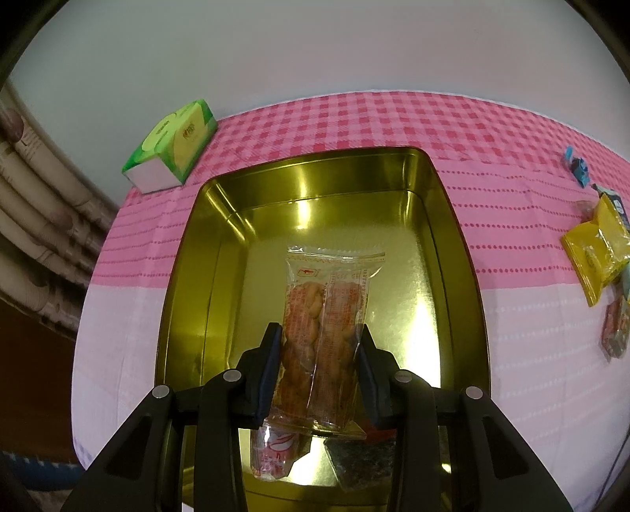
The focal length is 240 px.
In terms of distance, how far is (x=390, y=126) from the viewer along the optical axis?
0.769 feet

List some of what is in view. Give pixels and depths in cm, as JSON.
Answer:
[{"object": "dark packet", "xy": [366, 457], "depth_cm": 9.2}, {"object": "green tissue box", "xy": [173, 145], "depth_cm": 23.7}, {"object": "pink-and-white wrapped sweet", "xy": [274, 452], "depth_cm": 9.9}, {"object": "pink checked cloth", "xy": [354, 118], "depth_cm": 25.4}, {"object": "gold tin tray", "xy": [453, 244], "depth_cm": 12.4}]

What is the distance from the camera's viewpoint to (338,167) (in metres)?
0.168

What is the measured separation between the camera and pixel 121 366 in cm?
17.4

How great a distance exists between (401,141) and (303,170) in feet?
0.410

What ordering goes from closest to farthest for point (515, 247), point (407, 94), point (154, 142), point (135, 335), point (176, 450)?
point (176, 450) < point (515, 247) < point (135, 335) < point (154, 142) < point (407, 94)

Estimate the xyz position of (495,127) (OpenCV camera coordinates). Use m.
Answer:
(0.233, -0.179, 0.209)

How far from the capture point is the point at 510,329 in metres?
0.124

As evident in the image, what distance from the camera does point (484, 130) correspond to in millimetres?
208

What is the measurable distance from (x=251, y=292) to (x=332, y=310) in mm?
87

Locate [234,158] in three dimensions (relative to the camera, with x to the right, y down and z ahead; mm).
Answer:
(-98, -131, 265)

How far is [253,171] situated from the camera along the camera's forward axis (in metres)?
0.174

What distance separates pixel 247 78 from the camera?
0.275 m

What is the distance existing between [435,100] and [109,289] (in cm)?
50.5

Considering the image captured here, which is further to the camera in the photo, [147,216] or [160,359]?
[147,216]

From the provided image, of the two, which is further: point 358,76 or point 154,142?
point 358,76

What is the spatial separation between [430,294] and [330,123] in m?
0.227

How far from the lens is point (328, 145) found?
23.6cm
